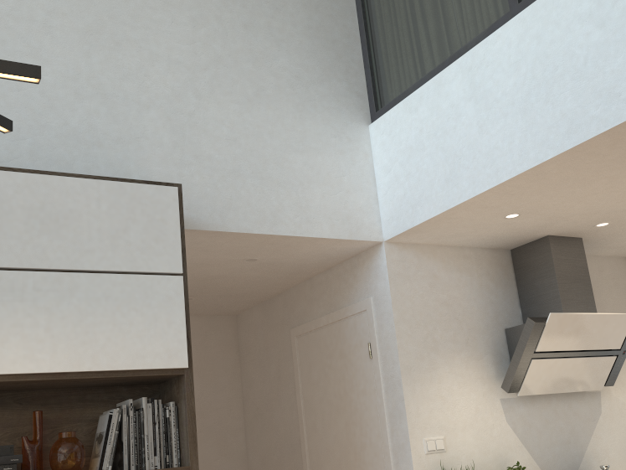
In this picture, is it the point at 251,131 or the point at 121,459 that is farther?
the point at 251,131

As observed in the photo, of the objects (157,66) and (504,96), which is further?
(157,66)

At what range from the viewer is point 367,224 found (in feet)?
13.4

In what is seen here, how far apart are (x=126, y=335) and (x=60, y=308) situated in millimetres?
270

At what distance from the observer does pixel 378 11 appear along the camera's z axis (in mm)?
4372

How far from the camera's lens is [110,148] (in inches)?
136

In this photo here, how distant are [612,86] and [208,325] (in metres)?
3.58

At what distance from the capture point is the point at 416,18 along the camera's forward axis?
4.06m

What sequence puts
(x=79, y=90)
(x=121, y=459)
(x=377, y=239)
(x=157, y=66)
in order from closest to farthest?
1. (x=121, y=459)
2. (x=79, y=90)
3. (x=157, y=66)
4. (x=377, y=239)

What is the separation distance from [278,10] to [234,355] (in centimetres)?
263

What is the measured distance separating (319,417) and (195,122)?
2.00 meters

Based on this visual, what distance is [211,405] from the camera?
5432 millimetres

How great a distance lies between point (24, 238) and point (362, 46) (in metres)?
2.43

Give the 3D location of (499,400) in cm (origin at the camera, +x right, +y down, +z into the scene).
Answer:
(106, 94, 419)

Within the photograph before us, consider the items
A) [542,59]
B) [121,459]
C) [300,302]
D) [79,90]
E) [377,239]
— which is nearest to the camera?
[121,459]

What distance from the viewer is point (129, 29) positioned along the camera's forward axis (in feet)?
12.1

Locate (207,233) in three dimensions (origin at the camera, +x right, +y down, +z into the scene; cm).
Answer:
(-52, -1, 363)

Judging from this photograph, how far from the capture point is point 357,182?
4146 millimetres

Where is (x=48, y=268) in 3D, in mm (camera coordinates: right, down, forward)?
(-1003, 128, 2814)

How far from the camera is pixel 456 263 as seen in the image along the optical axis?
433cm

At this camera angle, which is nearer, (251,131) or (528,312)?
(251,131)

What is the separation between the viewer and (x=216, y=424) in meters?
5.40

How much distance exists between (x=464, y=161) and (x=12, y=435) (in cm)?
233
